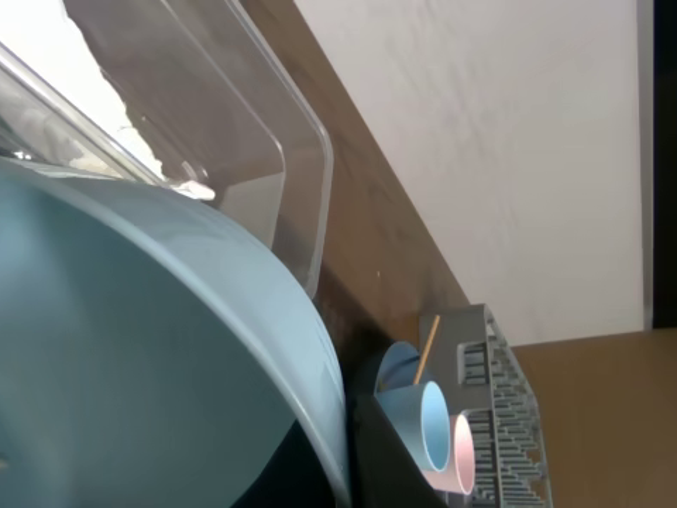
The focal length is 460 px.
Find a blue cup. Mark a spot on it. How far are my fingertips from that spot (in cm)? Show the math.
Where the fingertips would meet: at (336, 417), depth ≈ 9.5 cm
Blue cup: at (413, 404), depth ≈ 39.7 cm
Ahead = object depth - fingertip depth = 39.7 - 9.5 = 30.2 cm
Right of the fingertips ≈ 6.4 cm
Down from the fingertips ≈ 9.6 cm
Distance = √(ahead² + right² + down²) = √(30.2² + 6.4² + 9.6²) = 32.3 cm
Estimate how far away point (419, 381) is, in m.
0.514
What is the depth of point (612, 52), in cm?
54.5
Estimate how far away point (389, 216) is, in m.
0.678
